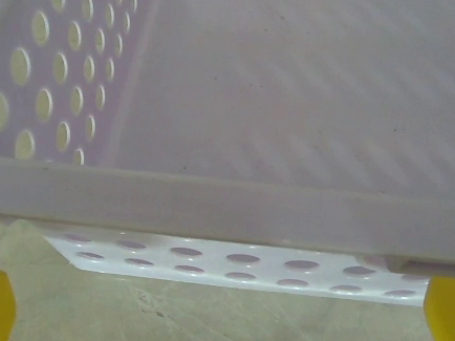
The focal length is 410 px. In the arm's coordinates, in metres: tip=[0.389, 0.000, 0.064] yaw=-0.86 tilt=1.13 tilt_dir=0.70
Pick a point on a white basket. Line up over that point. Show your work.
White basket: at (289, 75)
Going straight down, the gripper lands at: (218, 292)
Error right in the picture ≈ 0.036 m
Error up in the picture ≈ 0.112 m
Picture right, in the arm's axes = (cos(yaw), sin(yaw)) = (cos(-0.86), sin(-0.86)) = (0.652, -0.758)
Picture up, in the arm's axes = (-sin(yaw), cos(yaw)) = (0.758, 0.652)
Move = error right × picture right + error up × picture up = 0.036 × (0.652, -0.758) + 0.112 × (0.758, 0.652) = (0.108, 0.046) m
Target = tip + move = (0.389, 0.000) + (0.108, 0.046) = (0.497, 0.046) m
Length of the move = √(0.108² + 0.046²) = 0.117 m
Lined up to begin with (within 0.02 m)? 0.117 ≥ 0.02, so no
